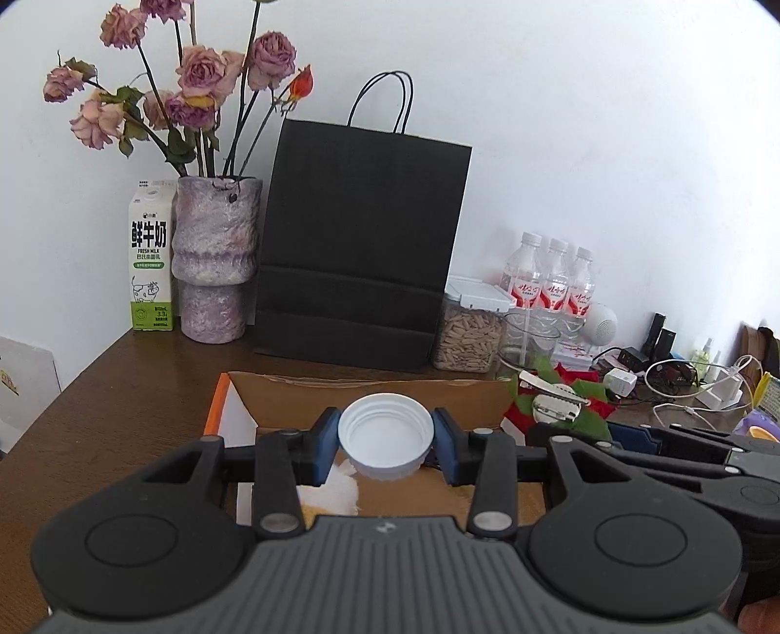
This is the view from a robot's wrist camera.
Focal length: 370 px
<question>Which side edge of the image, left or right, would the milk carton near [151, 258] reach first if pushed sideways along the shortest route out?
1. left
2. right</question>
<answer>1</answer>
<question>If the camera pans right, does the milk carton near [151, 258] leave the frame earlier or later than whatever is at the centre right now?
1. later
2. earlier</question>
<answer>2</answer>
